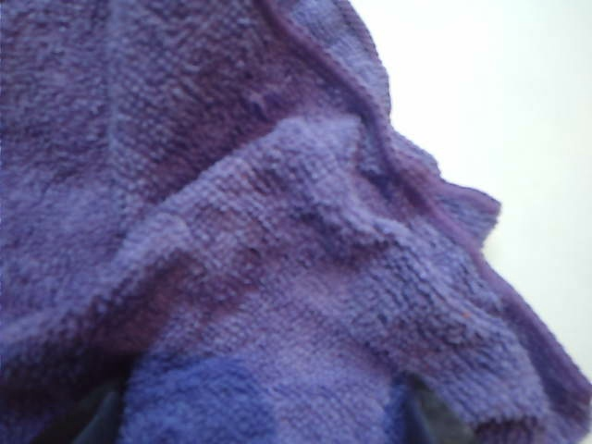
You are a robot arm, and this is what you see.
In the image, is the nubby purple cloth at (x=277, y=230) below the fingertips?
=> no
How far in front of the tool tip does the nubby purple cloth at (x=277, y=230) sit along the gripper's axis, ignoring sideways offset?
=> 0.026 m
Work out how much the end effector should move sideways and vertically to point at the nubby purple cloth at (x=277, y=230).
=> 0.003 m right; 0.027 m up
